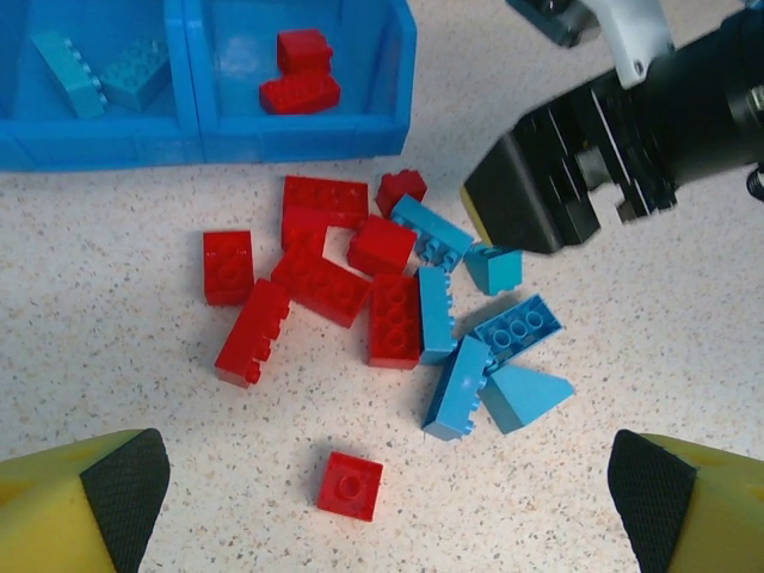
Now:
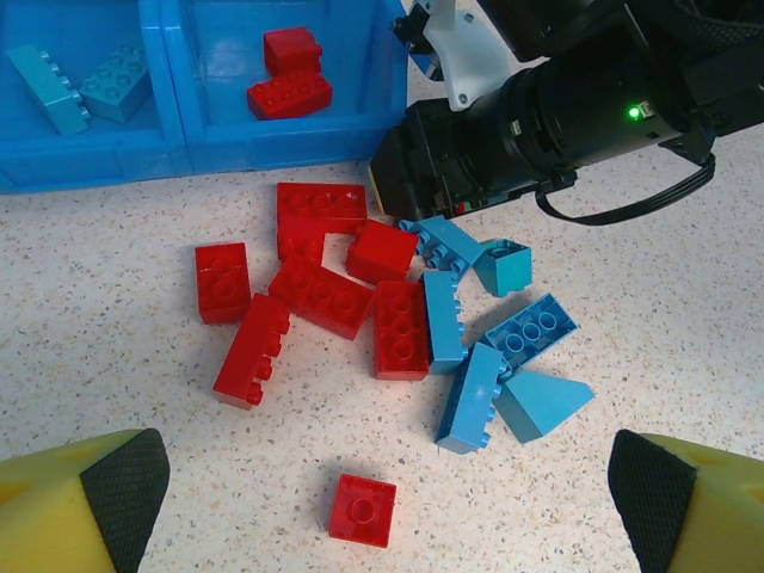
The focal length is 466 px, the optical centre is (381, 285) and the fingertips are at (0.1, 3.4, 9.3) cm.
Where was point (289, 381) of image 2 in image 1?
[286, 363]
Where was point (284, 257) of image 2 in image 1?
[287, 246]
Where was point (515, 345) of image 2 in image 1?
[502, 341]
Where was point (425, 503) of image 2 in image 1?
[409, 484]
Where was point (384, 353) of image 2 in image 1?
[378, 342]
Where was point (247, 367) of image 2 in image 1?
[247, 347]
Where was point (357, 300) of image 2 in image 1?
[355, 290]
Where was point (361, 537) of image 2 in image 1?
[347, 512]
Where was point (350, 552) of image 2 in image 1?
[336, 526]
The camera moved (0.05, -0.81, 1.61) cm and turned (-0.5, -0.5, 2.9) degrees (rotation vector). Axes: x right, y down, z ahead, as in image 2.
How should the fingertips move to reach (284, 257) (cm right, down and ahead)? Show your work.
Match in image 1: (287, 246)
Lens distortion: small
Without the rotation = (287, 246) rotated by (0.5, 0.5, -2.9) degrees = (289, 247)
Shift in y = 247 - 257 = -10 px
Pixels from centre = 247 - 285 = -38 px
Depth = (focal length * move down - pixels from centre * move ahead) / shift = (466 * (-0.81) - (-38) * 1.61) / (-10) = (-377.46 - (-61.18)) / (-10) = -316.28 / (-10) = 31.6 cm
Right of the camera = (x - centre x) * depth / focal length = (284 - 381) * 31.6 / 466 = -6.6 cm
Down from the camera = (y - centre y) * depth / focal length = (257 - 285) * 31.6 / 466 = -1.9 cm
From the fingertips = (right, down, depth) - fingertips = (-6.6, -1.9, 31.6) - (0.1, 3.4, 9.3) = (-6.7, -5.3, 22.3) cm
Between the fingers? no
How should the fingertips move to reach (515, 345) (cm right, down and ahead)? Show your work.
Match in image 1: (502, 341)
Lens distortion: small
Without the rotation = (502, 341) rotated by (0.5, 0.5, -2.9) degrees = (509, 331)
Shift in y = 331 - 345 = -14 px
Pixels from centre = 331 - 285 = 46 px
Depth = (focal length * move down - pixels from centre * move ahead) / shift = (466 * (-0.81) - 46 * 1.61) / (-14) = (-377.46 - 74.06) / (-14) = -451.52 / (-14) = 32.3 cm
Right of the camera = (x - centre x) * depth / focal length = (515 - 381) * 32.3 / 466 = 9.3 cm
Down from the camera = (y - centre y) * depth / focal length = (345 - 285) * 32.3 / 466 = 4.2 cm
From the fingertips = (right, down, depth) - fingertips = (9.3, 4.2, 32.3) - (0.1, 3.4, 9.3) = (9.2, 0.8, 23.0) cm
Between the fingers? no
